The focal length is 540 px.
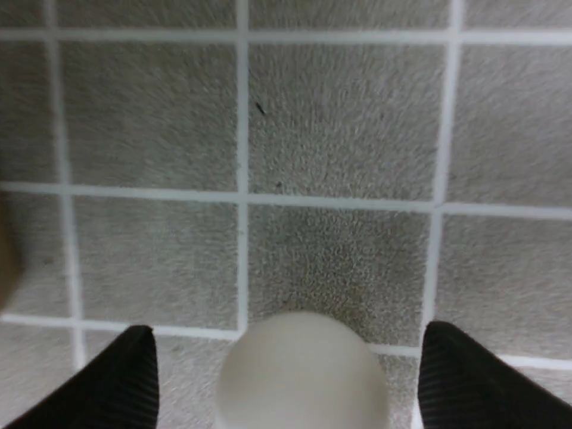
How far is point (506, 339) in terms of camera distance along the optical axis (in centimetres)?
14.6

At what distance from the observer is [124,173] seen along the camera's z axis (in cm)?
14.6

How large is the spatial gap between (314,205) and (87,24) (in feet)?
0.243

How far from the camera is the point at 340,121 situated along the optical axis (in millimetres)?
136

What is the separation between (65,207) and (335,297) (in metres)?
0.080

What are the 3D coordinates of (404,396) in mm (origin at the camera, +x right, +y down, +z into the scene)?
(33, 52, 154)

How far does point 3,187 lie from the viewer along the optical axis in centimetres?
15.1

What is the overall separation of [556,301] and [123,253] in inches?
4.59

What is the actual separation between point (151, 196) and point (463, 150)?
82 mm

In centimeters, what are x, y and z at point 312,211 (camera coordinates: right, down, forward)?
(0.7, -0.1, 14.3)

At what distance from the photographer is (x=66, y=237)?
0.502 ft

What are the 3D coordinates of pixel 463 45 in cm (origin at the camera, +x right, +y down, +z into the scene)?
(4.1, -3.9, 12.9)

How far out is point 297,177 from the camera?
0.141 m

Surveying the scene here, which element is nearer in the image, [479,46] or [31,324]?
[479,46]

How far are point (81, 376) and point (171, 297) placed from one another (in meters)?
0.062

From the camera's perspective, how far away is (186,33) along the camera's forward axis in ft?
0.443

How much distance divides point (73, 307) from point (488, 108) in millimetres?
126

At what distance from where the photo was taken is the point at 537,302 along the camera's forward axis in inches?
5.60

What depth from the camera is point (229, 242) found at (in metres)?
0.147
